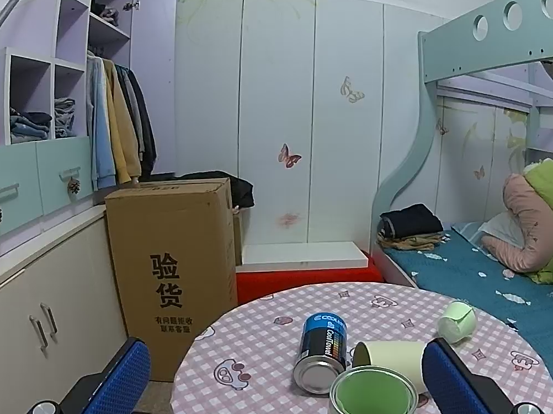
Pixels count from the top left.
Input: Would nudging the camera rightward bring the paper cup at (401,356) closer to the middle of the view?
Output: Yes.
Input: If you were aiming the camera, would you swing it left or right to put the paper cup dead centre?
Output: Right.
